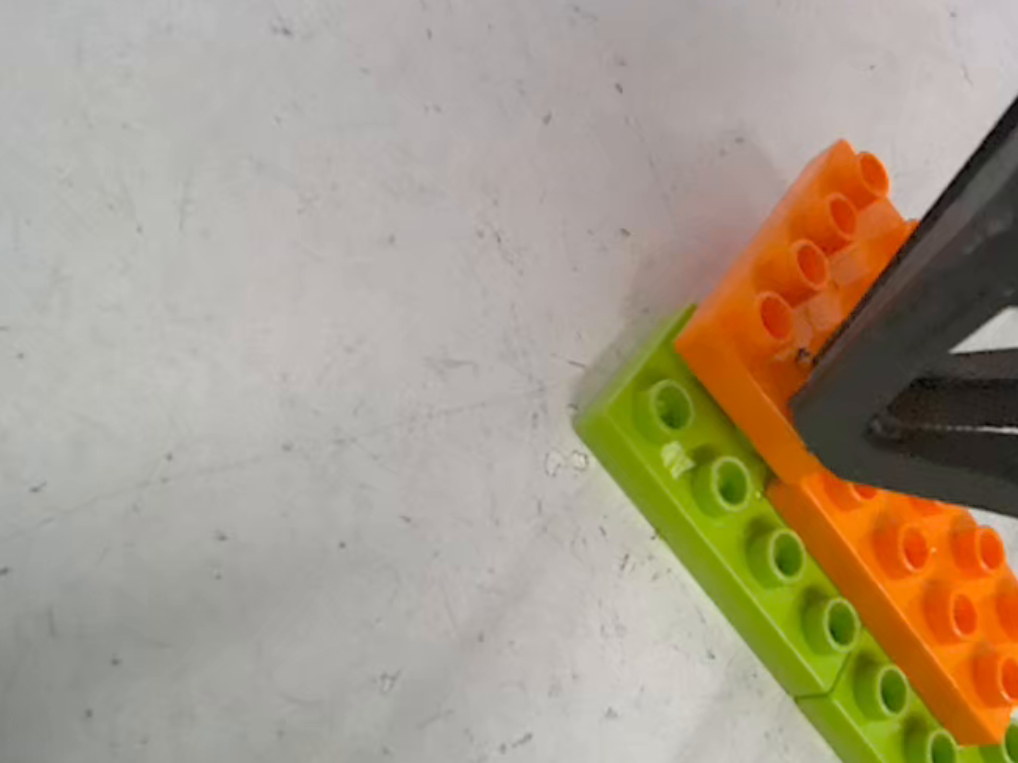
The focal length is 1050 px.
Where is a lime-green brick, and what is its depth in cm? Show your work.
Position in the image: (654, 427)
Endpoints: (630, 368), (814, 698)
Size in pixels = √((814 - 630)² + (698 - 368)²) = 378 px
Actual size ≈ 6.4 cm
Distance from the camera = focal length × actual size / size in pixels = 1050 × 6.4 / 378 = 17.8 cm
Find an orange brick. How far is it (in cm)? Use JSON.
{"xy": [915, 563], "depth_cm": 18.5}
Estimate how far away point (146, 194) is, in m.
0.141
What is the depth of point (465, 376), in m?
0.165
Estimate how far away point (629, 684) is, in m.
0.170
